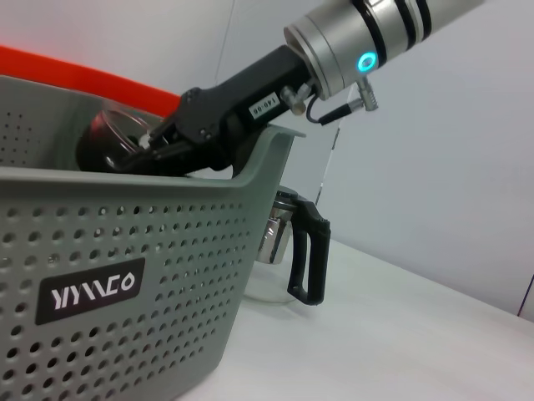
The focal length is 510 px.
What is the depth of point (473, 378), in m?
0.52
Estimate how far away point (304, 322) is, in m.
0.54
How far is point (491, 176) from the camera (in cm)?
83.3
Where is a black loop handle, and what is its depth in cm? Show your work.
Position in the image: (309, 223)
Endpoints: (307, 304), (312, 202)
Size in pixels = √((312 - 307)² + (304 - 202)²) = 102 px
Real size ≈ 10.9 cm
Distance = focal length · real size / size in pixels = 510 · 10.9 / 102 = 54.5 cm
